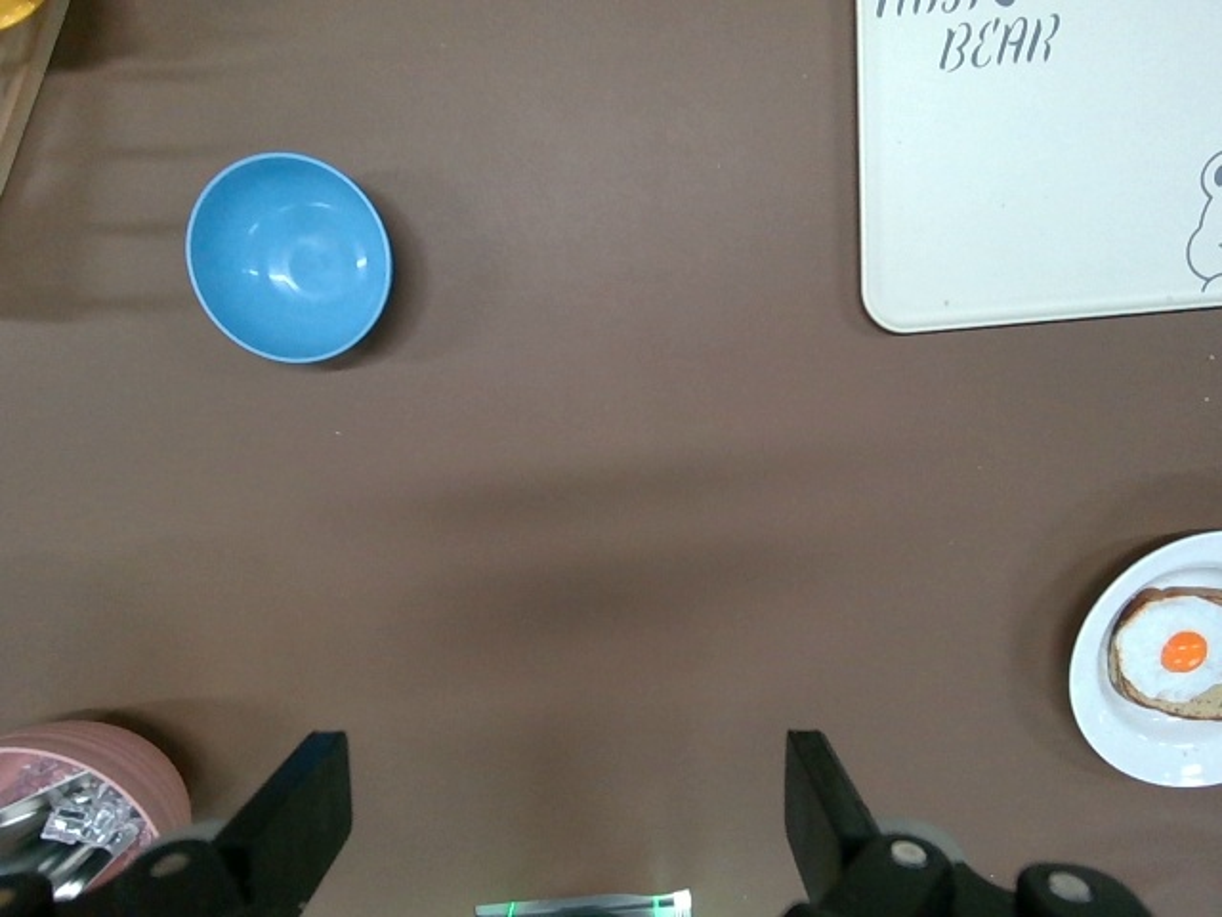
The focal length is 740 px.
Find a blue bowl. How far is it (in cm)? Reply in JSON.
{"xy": [287, 239], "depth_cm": 51.7}
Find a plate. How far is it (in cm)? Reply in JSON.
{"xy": [1159, 749], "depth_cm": 60.6}
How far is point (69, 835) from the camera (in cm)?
59.0
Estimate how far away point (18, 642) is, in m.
0.595
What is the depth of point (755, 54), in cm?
51.1
